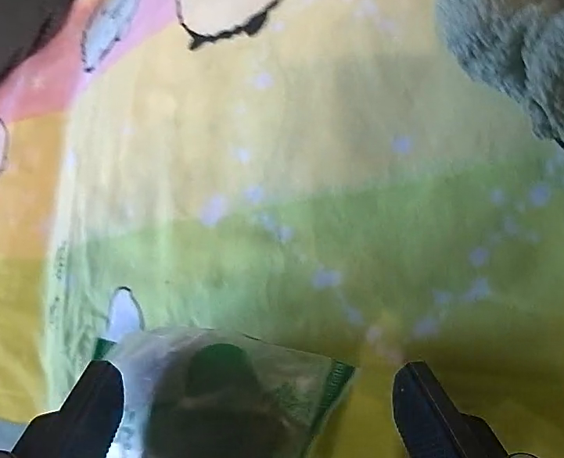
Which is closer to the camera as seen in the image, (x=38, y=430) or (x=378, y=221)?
(x=38, y=430)

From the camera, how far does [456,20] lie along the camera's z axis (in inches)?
3.50

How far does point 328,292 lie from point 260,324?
30mm

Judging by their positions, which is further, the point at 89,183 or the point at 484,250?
the point at 89,183

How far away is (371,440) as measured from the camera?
0.13 metres

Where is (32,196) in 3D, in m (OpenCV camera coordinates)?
(-0.194, -0.027, 0.340)

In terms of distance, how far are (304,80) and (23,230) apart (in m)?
0.27

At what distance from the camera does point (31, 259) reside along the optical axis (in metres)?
0.32

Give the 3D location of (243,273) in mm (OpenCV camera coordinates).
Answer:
(-14, 16, 176)

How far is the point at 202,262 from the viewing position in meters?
0.19

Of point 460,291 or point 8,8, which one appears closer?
point 460,291

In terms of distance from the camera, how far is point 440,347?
0.409ft

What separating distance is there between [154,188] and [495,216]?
158 millimetres

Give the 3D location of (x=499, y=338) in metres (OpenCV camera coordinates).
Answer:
(0.057, 0.028, 0.114)

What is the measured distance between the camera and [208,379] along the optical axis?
127mm

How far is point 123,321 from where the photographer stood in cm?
21.9

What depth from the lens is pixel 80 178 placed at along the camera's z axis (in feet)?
0.94

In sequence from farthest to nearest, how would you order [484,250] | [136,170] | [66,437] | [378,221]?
[136,170], [378,221], [484,250], [66,437]

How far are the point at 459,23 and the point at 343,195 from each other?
0.08 m

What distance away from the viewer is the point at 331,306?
15.0 cm

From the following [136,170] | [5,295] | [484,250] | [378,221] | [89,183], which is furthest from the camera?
[5,295]

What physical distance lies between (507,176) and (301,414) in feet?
0.29

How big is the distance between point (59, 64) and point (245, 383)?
13.94 inches
